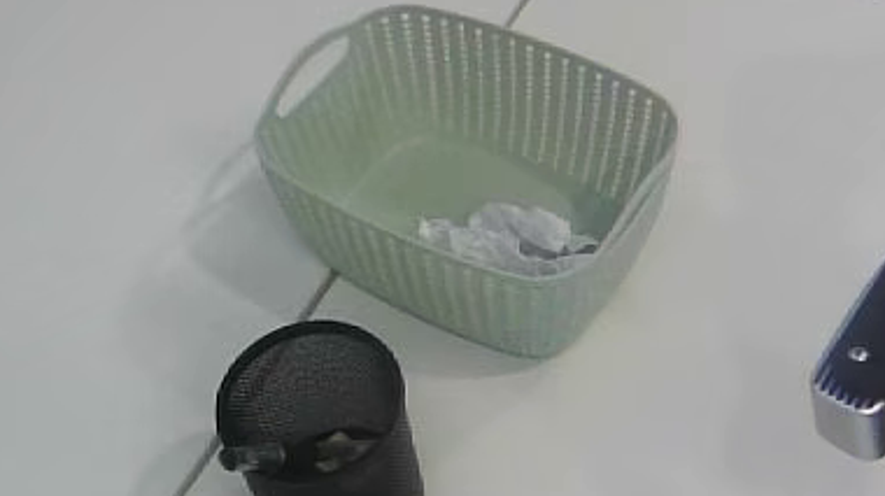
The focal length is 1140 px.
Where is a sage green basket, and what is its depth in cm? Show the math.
Pixel: (413, 115)
Opposite edges: (397, 306), (517, 36)
Size in the image = √((517 − 397)² + (306 − 36)²) = 295 px
True size ≈ 17.0 cm
Distance = focal length × true size ÷ size in the image = 1140 × 17.0 ÷ 295 = 65.7 cm
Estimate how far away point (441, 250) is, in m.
0.557
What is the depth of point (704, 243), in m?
0.668
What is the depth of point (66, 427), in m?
0.625
